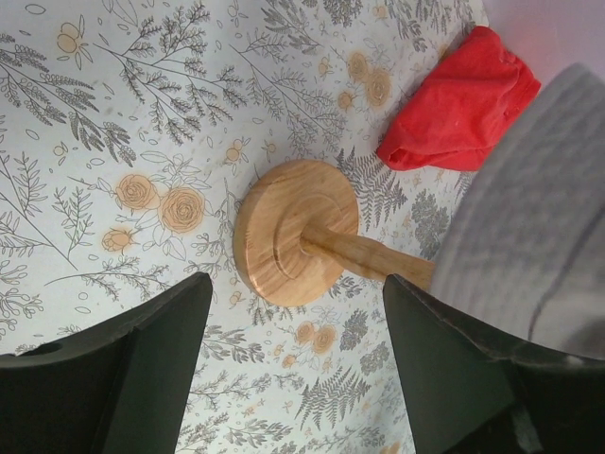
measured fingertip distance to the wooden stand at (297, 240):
21.3 cm
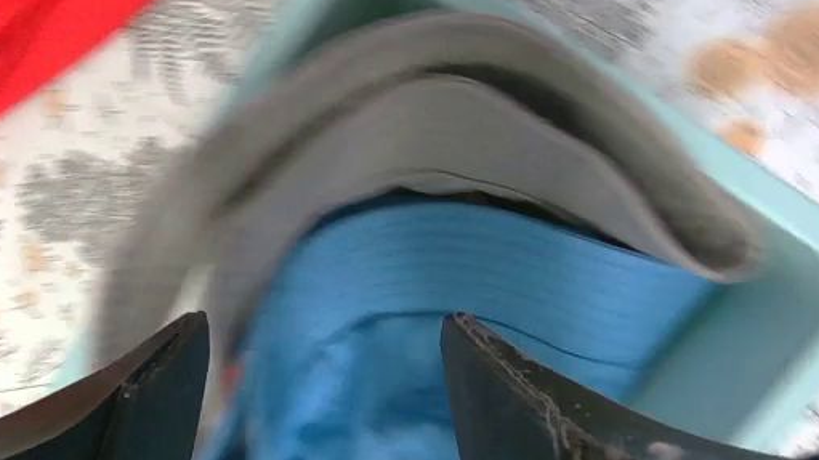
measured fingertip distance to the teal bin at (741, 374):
16.2 cm
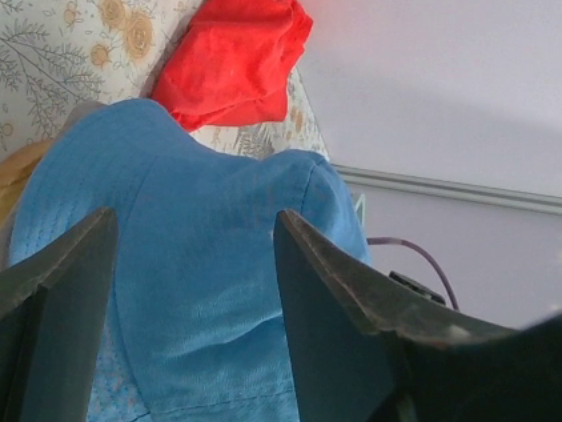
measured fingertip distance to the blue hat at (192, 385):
12.5 cm
